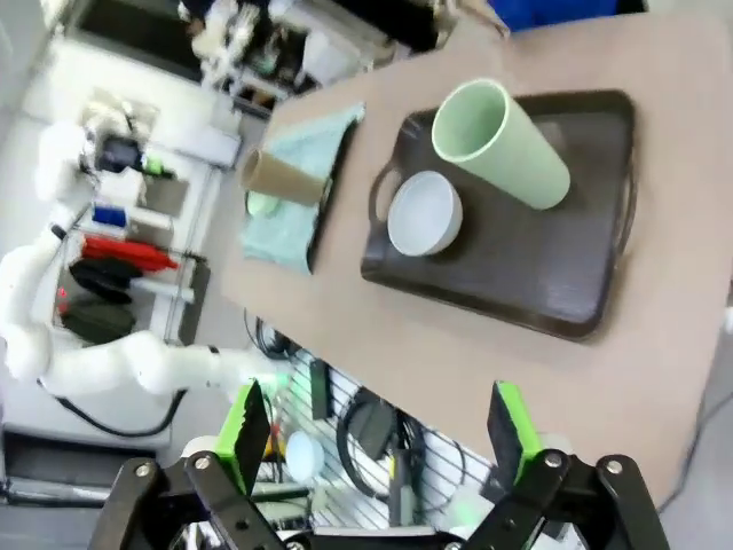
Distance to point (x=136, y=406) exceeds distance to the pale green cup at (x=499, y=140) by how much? 11.6 feet
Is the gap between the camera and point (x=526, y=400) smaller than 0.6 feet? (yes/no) no
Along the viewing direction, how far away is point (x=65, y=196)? 2.3 feet
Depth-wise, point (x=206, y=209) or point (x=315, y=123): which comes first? point (x=315, y=123)
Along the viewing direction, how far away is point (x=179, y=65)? 11.7 feet
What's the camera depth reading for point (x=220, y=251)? 12.4 feet
